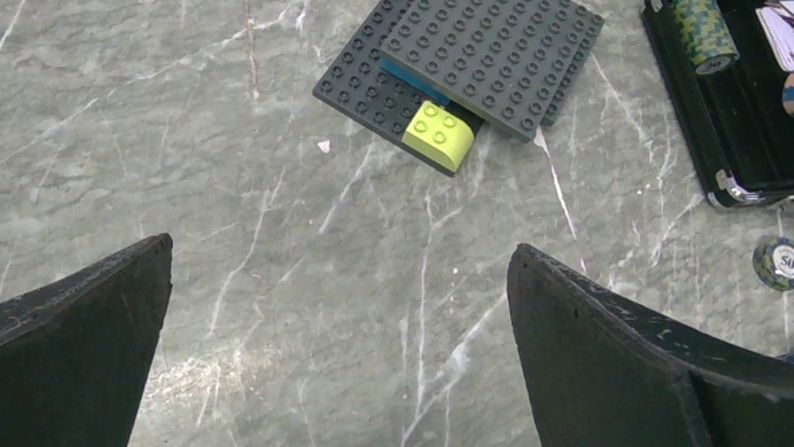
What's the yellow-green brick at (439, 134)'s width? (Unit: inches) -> 1.9 inches, roughly.
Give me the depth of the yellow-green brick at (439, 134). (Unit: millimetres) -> 429 millimetres, roughly.
